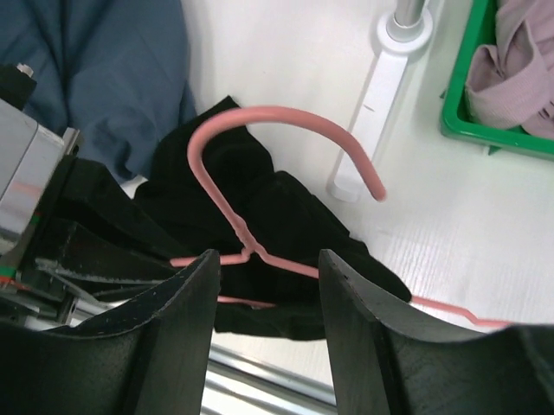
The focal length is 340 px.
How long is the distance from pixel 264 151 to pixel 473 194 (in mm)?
222

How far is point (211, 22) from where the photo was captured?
405 mm

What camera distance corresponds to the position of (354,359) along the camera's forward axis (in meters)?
0.086

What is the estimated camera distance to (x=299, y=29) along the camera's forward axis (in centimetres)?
38.6

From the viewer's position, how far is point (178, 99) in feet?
1.181

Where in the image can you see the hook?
[268, 112]

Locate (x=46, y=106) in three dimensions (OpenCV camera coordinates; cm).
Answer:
(-25.6, -11.5, 37.2)

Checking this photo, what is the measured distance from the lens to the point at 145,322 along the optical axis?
0.073 m

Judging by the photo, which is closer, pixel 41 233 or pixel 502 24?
pixel 41 233

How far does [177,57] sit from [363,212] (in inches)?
10.33

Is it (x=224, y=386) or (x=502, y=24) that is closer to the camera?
(x=502, y=24)

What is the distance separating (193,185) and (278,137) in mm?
109

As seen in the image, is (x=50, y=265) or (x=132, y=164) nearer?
(x=50, y=265)

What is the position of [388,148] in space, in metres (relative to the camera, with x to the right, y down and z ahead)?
(0.119, -0.066, 0.361)

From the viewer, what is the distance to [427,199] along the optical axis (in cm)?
35.2

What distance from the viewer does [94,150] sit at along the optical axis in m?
0.380

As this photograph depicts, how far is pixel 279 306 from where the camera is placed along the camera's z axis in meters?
0.325

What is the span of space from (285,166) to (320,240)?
0.338 ft
